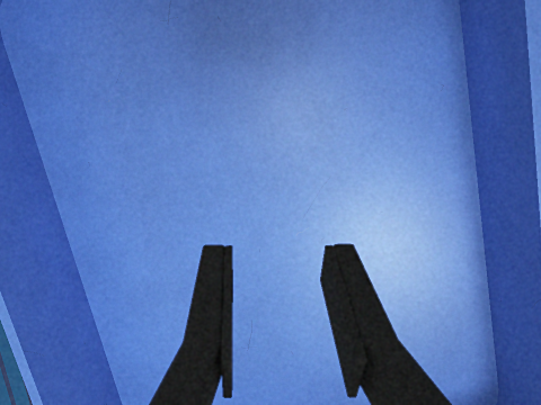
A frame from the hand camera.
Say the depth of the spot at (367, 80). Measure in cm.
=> That's 20.3 cm.
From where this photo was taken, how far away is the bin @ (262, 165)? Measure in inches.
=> About 8.6 in from the camera.
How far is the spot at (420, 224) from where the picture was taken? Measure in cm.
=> 21.8 cm.
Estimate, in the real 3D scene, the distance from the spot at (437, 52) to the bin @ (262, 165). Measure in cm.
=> Approximately 9.8 cm.
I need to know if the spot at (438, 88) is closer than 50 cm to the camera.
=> yes
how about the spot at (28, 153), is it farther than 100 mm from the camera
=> yes
